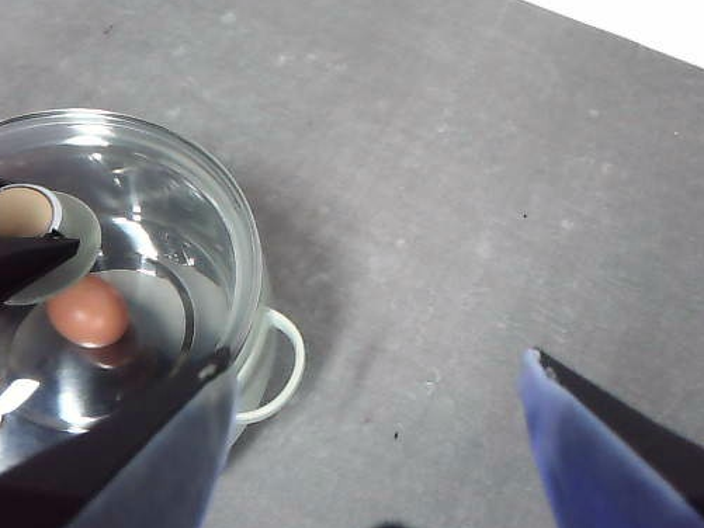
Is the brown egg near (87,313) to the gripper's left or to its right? left
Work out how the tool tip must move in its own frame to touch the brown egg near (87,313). 0.187 m to the left, 0.118 m down, 0.247 m forward
